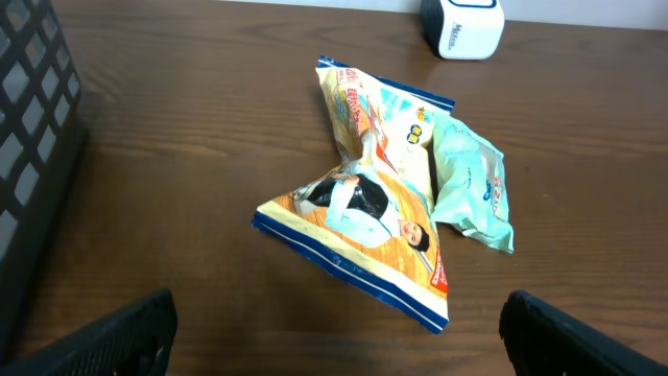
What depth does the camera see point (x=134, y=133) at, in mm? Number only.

306

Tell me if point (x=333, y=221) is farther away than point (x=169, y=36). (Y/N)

N

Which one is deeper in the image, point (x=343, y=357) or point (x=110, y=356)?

point (x=343, y=357)

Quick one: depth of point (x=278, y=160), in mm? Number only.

303

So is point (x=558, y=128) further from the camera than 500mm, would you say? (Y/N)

N

